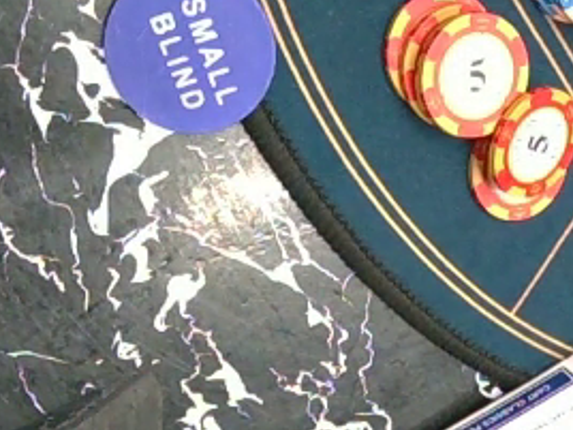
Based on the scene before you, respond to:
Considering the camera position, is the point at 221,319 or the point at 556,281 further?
the point at 556,281

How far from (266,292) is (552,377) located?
122 millimetres

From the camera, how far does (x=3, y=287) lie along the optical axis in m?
0.263

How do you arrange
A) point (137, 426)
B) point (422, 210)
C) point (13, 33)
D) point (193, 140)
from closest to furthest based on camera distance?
point (137, 426)
point (13, 33)
point (193, 140)
point (422, 210)

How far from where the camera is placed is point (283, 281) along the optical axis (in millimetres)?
289

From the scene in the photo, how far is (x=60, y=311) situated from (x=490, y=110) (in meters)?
0.151

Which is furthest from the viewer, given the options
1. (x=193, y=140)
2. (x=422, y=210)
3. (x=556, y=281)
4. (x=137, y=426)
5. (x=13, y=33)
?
(x=556, y=281)

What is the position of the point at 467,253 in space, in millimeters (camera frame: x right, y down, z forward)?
(66, 14, 302)

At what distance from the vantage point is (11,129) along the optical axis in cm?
25.2

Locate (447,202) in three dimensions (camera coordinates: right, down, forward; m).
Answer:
(0.057, -0.005, 0.294)

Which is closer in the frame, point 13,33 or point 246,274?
point 13,33

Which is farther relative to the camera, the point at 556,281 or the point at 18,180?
the point at 556,281

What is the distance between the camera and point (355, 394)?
30.9 cm

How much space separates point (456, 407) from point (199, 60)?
0.168 meters

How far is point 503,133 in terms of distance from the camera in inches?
10.89

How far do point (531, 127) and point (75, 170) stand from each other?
14.7 centimetres

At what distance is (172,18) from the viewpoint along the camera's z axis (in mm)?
250

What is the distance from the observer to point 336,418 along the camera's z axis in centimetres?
31.0

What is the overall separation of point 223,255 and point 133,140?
4.7 centimetres

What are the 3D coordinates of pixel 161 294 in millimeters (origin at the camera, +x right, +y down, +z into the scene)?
(-39, 26, 277)

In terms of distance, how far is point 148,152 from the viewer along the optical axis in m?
0.265

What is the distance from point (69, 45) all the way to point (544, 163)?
0.158 metres

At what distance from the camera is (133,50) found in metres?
0.251
